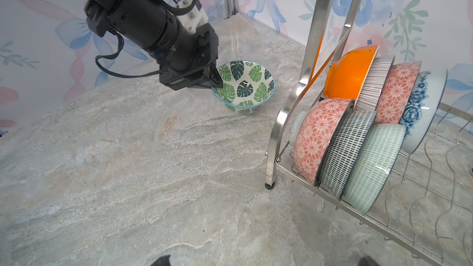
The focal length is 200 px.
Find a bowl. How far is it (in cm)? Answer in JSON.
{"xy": [249, 83], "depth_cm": 42.9}
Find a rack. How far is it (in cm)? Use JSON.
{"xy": [459, 264], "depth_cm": 28.4}
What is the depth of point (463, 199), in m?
0.335
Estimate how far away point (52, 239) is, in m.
0.280
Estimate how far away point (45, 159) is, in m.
0.341
